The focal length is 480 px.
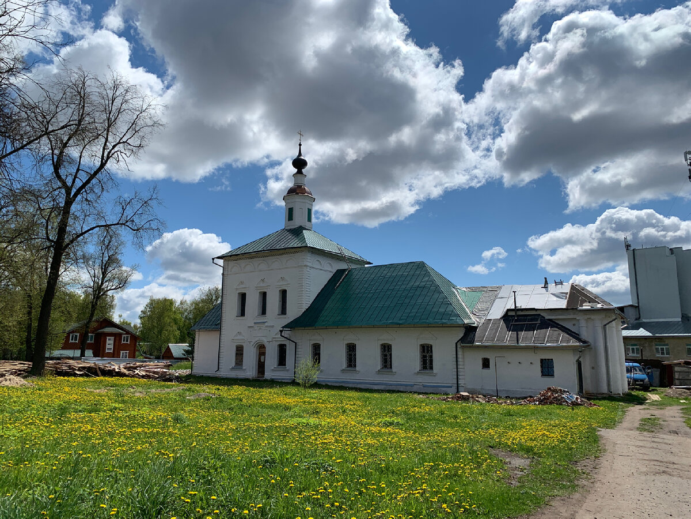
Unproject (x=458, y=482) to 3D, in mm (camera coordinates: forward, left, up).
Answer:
(6820, -1609, -3165)

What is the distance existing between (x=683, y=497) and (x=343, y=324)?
20.5 metres

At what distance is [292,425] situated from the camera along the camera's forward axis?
10750 mm

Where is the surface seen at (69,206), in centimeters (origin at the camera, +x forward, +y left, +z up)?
(1825, 1051, 203)

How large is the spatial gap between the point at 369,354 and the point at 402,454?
58.8 feet

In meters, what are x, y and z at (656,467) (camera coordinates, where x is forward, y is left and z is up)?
(8.59, -5.57, -3.73)

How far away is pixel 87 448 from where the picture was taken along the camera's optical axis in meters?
6.93

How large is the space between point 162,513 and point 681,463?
9.26 metres

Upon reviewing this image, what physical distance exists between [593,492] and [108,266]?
42683 millimetres

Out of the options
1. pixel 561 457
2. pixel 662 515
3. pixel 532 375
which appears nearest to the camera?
pixel 662 515

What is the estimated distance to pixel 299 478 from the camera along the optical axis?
244 inches

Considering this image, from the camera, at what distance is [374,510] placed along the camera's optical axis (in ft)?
17.8

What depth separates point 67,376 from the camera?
2355cm

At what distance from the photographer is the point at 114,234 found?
20906 mm

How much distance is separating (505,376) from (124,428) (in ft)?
57.6

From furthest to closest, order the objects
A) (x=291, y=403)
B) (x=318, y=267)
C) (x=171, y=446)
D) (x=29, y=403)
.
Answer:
1. (x=318, y=267)
2. (x=291, y=403)
3. (x=29, y=403)
4. (x=171, y=446)

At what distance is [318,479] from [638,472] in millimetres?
5752

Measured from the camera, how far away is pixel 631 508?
20.5 feet

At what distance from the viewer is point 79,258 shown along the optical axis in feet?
59.4

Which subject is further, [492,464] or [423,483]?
[492,464]

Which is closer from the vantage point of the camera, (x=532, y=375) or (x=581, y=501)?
(x=581, y=501)

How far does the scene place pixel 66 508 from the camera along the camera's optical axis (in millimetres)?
4305

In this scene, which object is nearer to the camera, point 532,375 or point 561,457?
point 561,457
